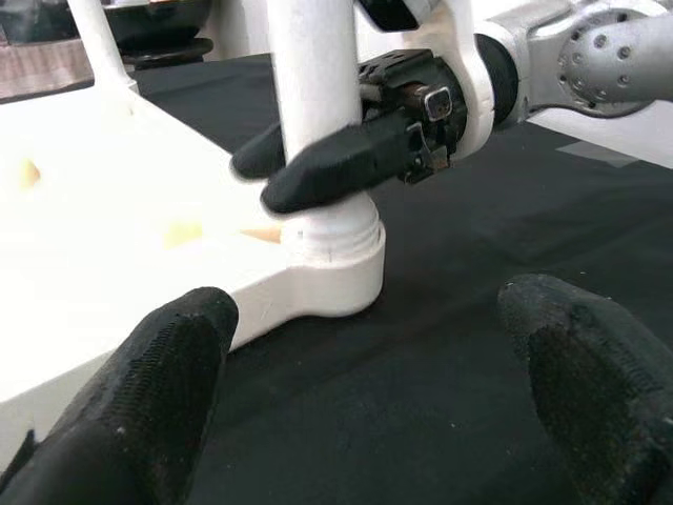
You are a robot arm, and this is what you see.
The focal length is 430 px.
The camera sees the socket at (331, 263) at a depth of 223 mm.
In this image, the depth of the surface at (432, 85) is roughly 194 mm.
Depth comparison of the surface at (636, 480) and the surface at (433, 107): the farther is the surface at (433, 107).
The distance from the socket at (331, 263) to the surface at (199, 386) is 147 mm.
Of the surface at (199, 386) and the surface at (372, 89), the more remote from the camera is the surface at (372, 89).
Measured in 3D, the distance from the surface at (432, 85) to the surface at (593, 97) is 91 mm.
The surface at (593, 97) appears at a camera distance of 219 mm.
